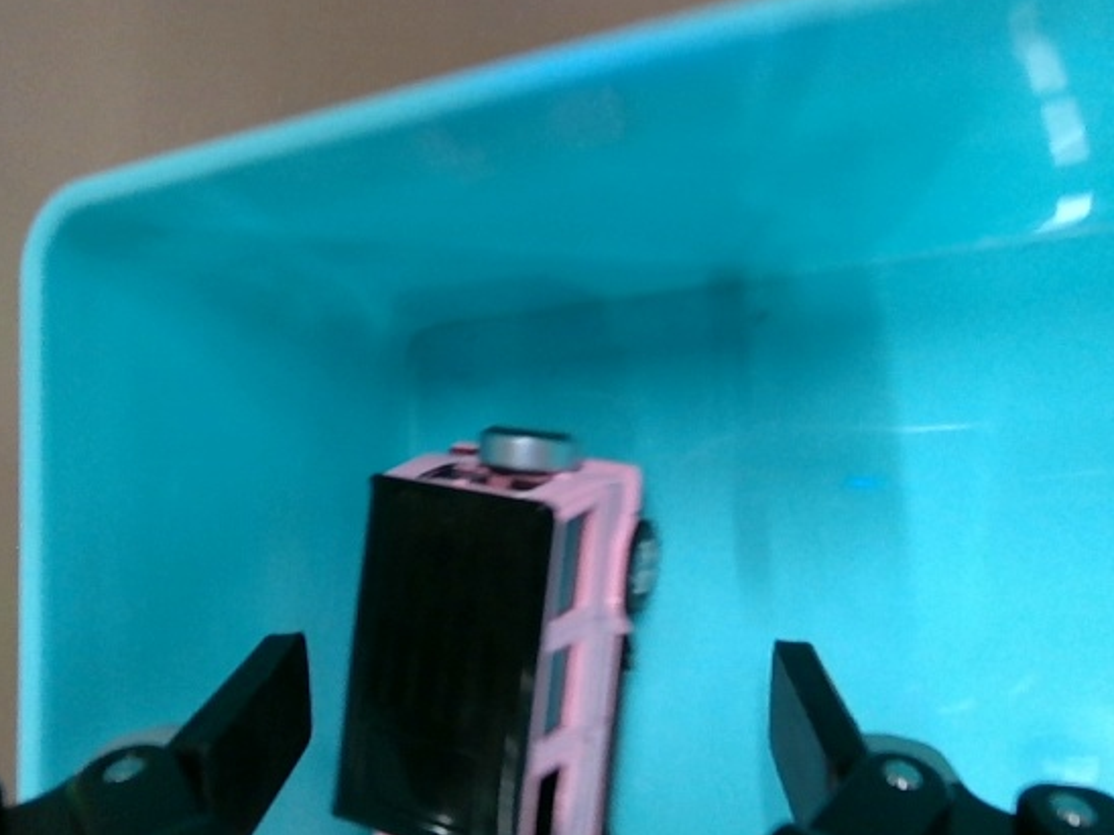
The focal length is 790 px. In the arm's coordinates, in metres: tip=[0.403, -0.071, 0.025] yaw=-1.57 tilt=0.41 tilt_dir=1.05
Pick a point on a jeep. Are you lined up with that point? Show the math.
Jeep: at (492, 673)
Where the gripper would land: (546, 657)
Offset right in the picture: about -0.004 m
Offset up in the picture: about 0.001 m
Picture right, in the arm's axes = (cos(yaw), sin(yaw)) = (cos(-1.57), sin(-1.57)) = (0.001, -1.000)
Picture up, in the arm's axes = (-sin(yaw), cos(yaw)) = (1.000, 0.001)
Move = offset right * picture right + offset up * picture up = -0.004 * (0.001, -1.000) + 0.001 * (1.000, 0.001) = (0.001, 0.004) m
Target = tip + move = (0.403, -0.071) + (0.001, 0.004) = (0.404, -0.067) m
Distance to move = sqrt(0.001^2 + 0.004^2) = 0.004 m
Lined up (within 0.02 m)? 0.004 < 0.02, so yes
